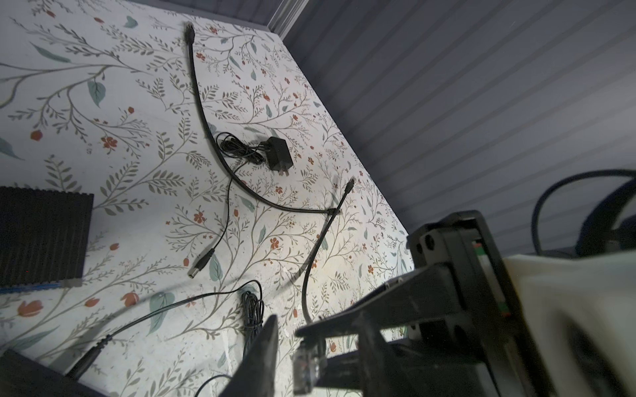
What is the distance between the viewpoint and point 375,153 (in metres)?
0.673

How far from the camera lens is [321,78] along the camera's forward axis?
2.146 feet

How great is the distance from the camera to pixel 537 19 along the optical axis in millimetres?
426

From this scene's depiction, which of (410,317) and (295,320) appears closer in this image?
(410,317)

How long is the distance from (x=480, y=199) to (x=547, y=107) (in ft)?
0.747

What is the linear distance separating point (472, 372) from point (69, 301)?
26.9 cm

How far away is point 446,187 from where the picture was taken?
0.622 meters

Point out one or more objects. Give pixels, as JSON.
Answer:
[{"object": "clear plastic plug", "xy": [306, 367]}, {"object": "thin black cable", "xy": [307, 273]}]

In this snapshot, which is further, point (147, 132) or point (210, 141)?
point (210, 141)

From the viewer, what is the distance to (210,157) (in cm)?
31.2

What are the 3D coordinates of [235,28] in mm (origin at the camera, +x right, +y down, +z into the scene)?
(-179, -344, 482)

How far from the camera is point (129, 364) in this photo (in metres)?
0.182

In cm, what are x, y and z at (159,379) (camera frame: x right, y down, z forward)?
(-13.6, 14.5, 19.0)

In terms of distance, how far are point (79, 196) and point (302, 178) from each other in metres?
0.305

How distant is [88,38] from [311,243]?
0.377 metres

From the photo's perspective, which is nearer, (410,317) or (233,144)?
(410,317)

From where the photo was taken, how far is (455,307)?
0.098 meters

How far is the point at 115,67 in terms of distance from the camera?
10.66 inches
